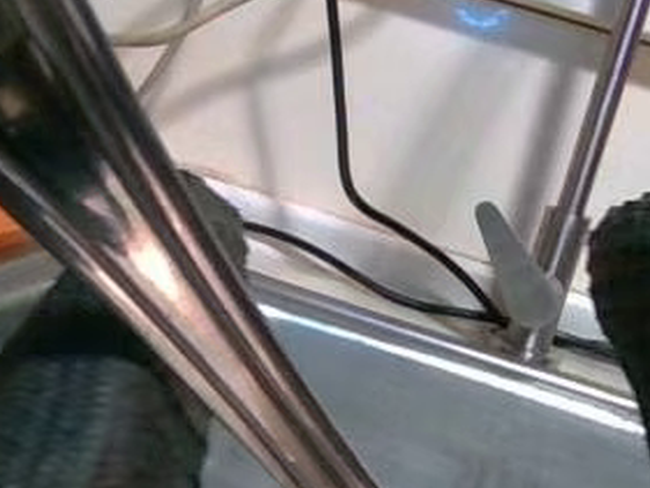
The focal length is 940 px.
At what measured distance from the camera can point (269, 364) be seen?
8.3cm

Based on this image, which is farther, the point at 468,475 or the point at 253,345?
the point at 468,475

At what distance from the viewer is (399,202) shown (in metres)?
0.61

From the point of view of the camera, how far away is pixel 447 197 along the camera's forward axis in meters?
0.60

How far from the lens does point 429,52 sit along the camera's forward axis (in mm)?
592

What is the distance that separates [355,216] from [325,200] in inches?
0.90

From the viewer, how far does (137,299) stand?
0.230 ft

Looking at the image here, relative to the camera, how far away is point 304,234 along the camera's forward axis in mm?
612

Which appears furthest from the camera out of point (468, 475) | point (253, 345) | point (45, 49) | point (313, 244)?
point (313, 244)

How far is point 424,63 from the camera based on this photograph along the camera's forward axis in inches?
23.37

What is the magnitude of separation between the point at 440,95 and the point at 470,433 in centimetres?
21.5

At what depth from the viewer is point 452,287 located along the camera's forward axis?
59.2 centimetres

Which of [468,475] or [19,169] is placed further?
[468,475]

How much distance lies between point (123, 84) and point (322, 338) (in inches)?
17.81

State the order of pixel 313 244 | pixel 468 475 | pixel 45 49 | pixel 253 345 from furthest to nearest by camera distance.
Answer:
pixel 313 244 → pixel 468 475 → pixel 253 345 → pixel 45 49

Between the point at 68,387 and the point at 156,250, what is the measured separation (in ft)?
0.04

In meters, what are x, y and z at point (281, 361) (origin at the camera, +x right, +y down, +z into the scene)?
(-0.004, 0.010, 0.085)

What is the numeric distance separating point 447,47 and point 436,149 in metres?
0.07

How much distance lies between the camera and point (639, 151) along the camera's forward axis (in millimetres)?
577

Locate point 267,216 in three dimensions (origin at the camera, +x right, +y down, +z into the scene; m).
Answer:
(-0.038, -0.019, 0.617)

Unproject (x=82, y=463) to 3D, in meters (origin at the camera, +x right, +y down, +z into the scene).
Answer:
(-0.016, 0.015, 0.065)
